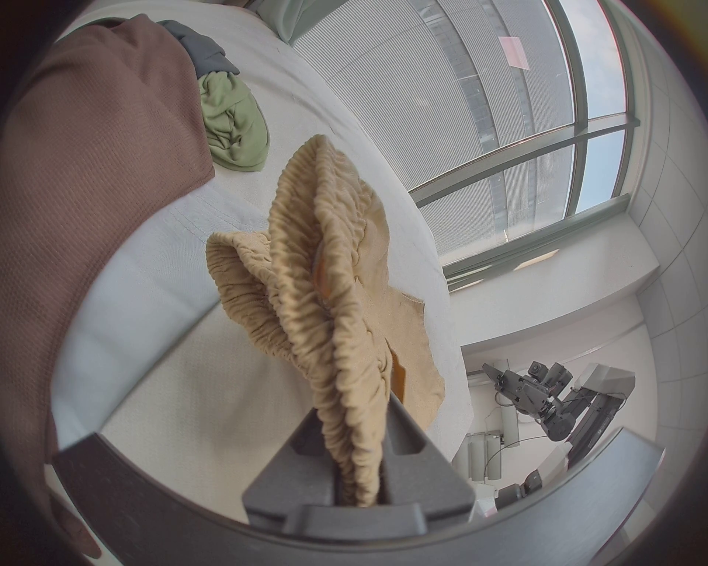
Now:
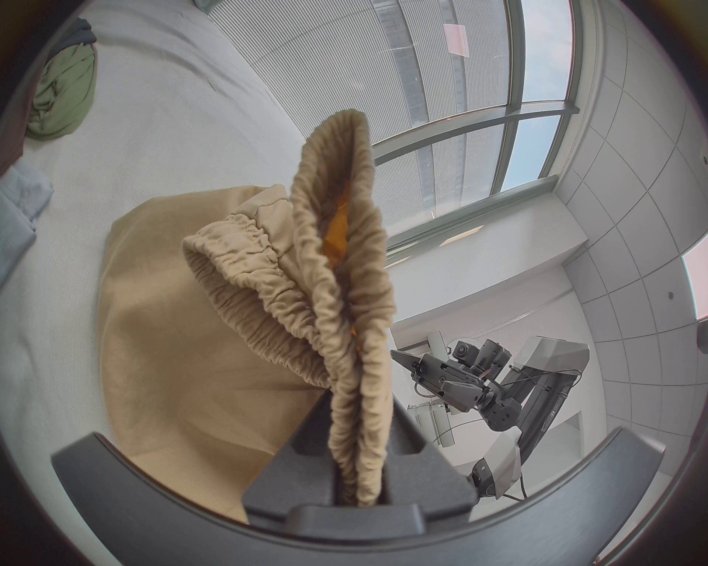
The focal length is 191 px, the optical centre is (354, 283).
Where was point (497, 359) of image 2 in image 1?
[561, 378]
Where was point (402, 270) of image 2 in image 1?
[475, 293]
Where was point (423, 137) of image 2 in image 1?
[498, 162]
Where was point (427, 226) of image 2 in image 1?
[502, 249]
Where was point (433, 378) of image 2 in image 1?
[512, 388]
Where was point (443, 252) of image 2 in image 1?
[517, 277]
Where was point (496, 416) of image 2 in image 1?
[555, 426]
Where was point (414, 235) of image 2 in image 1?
[489, 258]
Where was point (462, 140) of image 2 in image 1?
[535, 163]
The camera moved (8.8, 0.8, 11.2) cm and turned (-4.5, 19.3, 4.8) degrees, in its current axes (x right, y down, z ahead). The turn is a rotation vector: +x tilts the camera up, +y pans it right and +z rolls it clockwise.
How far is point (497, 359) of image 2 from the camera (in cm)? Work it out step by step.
In image 1: (561, 378)
Lens distortion: too large to triangulate
Depth: about 25.5 cm
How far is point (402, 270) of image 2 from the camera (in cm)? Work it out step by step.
In image 1: (475, 293)
Lens distortion: too large to triangulate
Depth: about 212.0 cm
